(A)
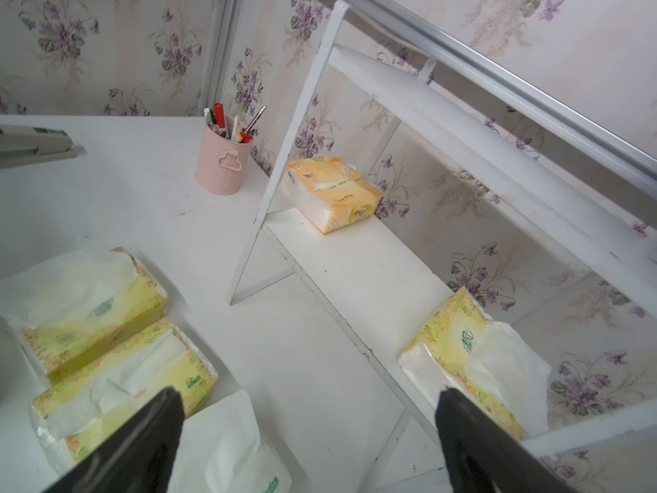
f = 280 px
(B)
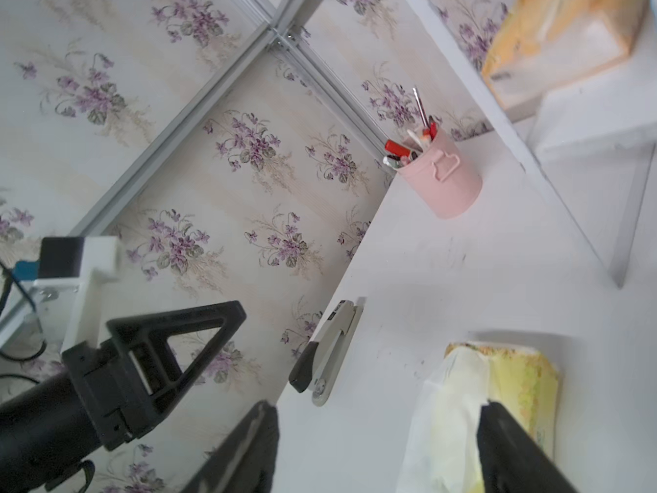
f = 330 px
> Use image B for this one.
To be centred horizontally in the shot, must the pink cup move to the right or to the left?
Left.
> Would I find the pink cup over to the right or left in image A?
Left.
